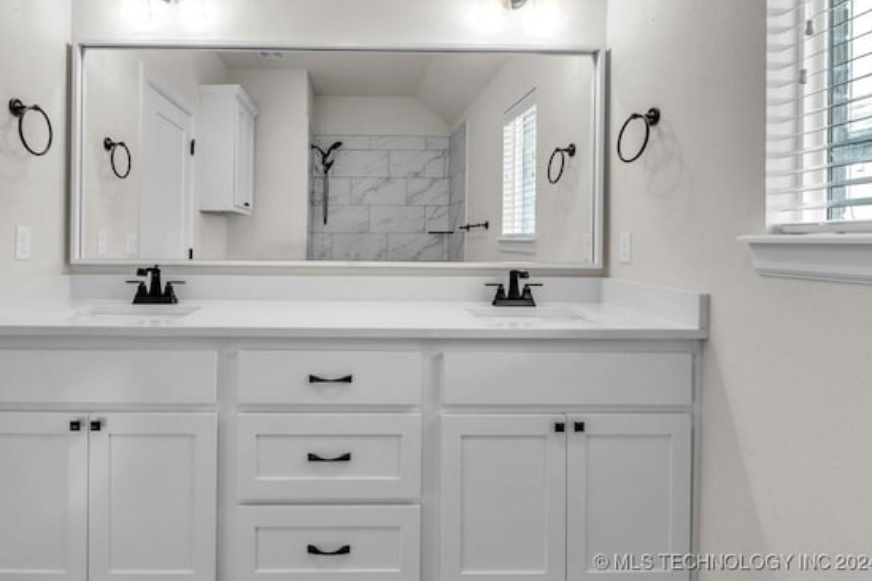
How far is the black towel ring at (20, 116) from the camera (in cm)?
179.5
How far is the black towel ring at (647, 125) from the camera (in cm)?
186.4
